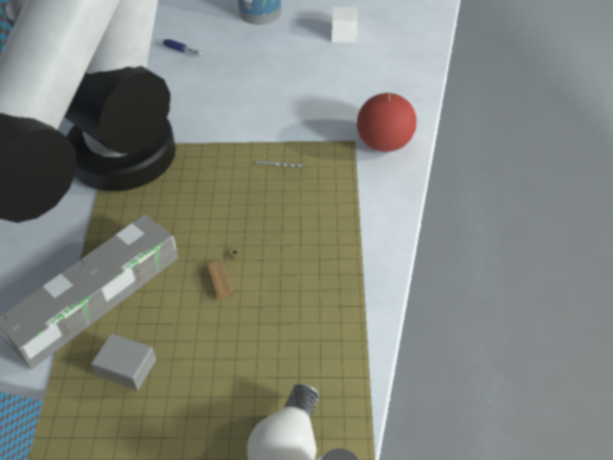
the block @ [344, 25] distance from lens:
41.0 inches
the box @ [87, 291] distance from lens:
28.4 inches
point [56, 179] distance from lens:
28.0 inches
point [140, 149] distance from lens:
34.0 inches
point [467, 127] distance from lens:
90.1 inches
